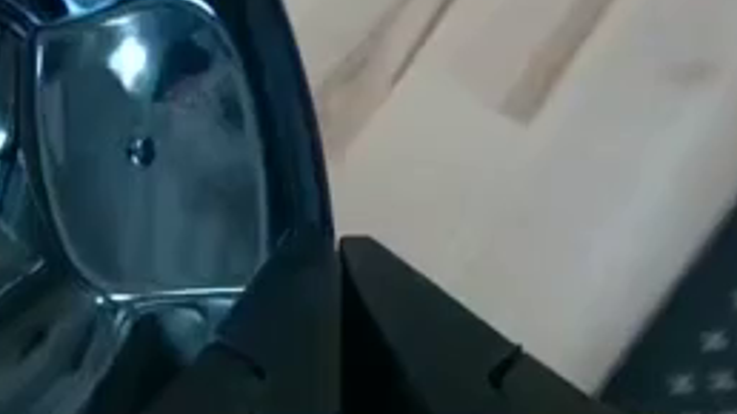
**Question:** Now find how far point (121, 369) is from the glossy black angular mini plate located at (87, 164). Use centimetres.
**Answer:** approx. 3.3 cm

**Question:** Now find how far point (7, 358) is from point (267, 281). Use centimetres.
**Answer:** approx. 7.5 cm

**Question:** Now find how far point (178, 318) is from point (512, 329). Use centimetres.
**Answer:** approx. 17.6 cm

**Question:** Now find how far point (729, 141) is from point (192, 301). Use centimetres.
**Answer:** approx. 21.5 cm

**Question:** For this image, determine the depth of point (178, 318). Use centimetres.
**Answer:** approx. 14.2 cm

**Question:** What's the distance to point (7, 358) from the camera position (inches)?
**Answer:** approx. 5.7 in

